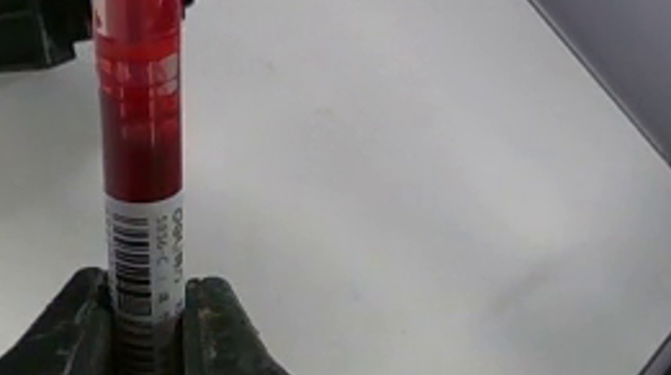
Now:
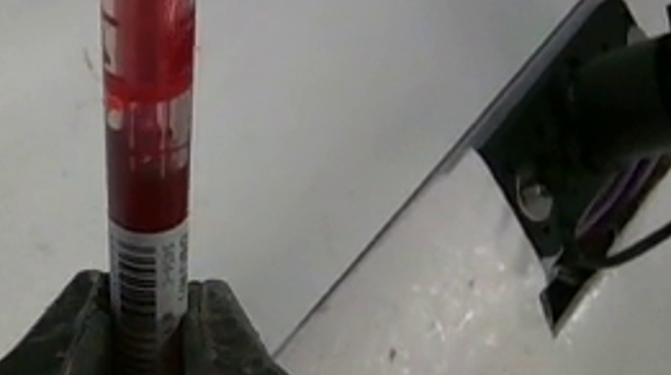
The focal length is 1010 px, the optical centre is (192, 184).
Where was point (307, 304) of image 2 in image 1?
out of view
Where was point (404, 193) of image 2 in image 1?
out of view
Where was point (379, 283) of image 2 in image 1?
out of view
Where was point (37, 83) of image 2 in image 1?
out of view
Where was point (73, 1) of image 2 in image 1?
out of view
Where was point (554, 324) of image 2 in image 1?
out of view
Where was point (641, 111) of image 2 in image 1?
out of view
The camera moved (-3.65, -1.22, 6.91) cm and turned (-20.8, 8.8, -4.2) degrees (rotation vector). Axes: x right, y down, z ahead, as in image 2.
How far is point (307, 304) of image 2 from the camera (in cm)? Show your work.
Same point in image 1: out of view, so can't triangulate
Depth: about 42.1 cm
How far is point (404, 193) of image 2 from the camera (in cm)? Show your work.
Same point in image 1: out of view, so can't triangulate
Depth: about 47.3 cm
